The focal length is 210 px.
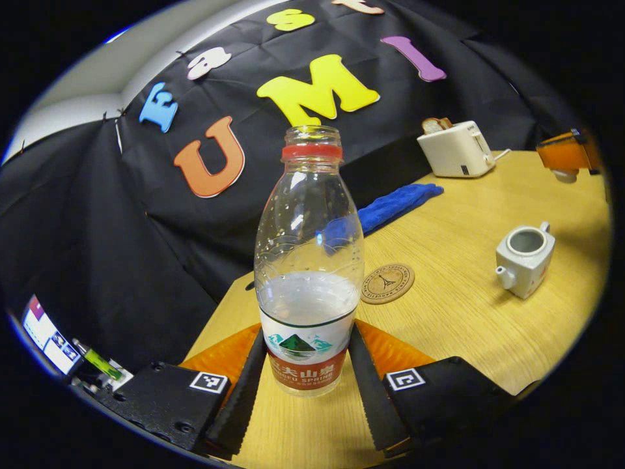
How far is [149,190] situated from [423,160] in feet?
3.478

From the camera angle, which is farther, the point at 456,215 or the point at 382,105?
the point at 382,105

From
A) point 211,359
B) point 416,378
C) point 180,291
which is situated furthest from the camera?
point 180,291

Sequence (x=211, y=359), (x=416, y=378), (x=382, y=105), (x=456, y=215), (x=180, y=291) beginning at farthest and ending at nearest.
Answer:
(x=180, y=291) > (x=382, y=105) > (x=456, y=215) > (x=211, y=359) > (x=416, y=378)

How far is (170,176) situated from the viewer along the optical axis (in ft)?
2.148

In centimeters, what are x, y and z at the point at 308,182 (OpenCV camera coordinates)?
(-0.2, -2.8, 9.5)

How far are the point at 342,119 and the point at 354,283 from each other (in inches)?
25.07

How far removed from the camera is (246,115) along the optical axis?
1.907 ft

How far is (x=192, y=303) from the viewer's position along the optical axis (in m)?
0.668

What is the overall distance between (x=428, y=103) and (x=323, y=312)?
2.772 ft

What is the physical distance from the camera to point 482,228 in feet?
0.845

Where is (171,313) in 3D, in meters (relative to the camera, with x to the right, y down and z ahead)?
(-0.518, 0.327, 0.584)

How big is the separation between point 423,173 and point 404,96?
33.4cm

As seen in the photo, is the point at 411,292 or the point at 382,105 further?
the point at 382,105

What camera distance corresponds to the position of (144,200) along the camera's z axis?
0.653m

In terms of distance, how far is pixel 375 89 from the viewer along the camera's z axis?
0.523 metres

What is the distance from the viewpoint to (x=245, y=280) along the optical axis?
2.142ft

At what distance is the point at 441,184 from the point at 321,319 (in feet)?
1.978

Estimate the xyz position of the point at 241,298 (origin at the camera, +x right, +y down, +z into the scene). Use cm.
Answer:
(-19.4, 19.9, 52.3)

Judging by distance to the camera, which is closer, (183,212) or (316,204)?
(316,204)

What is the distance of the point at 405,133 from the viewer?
56.9 cm

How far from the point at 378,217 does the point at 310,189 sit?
415mm

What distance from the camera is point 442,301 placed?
0.197m
